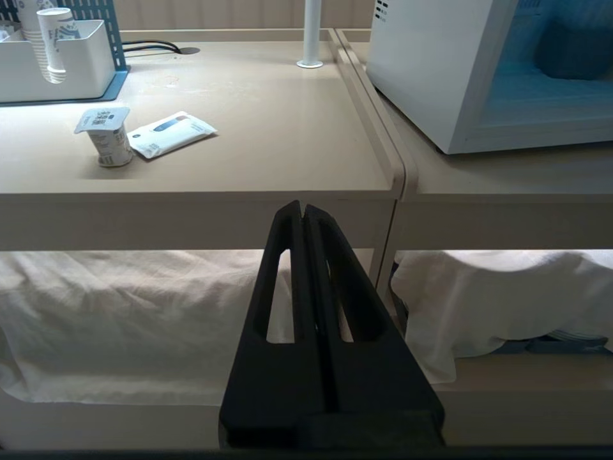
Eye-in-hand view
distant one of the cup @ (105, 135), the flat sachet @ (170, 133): The flat sachet.
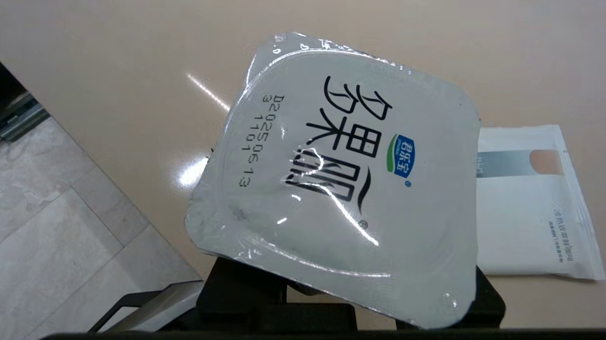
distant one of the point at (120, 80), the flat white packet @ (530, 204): The point at (120, 80).
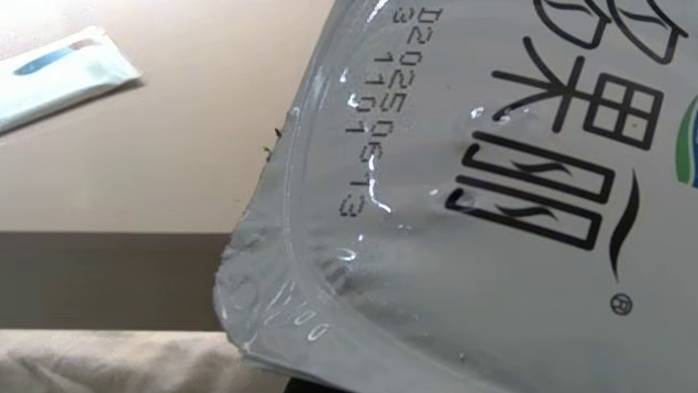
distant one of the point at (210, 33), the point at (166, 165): The point at (210, 33).
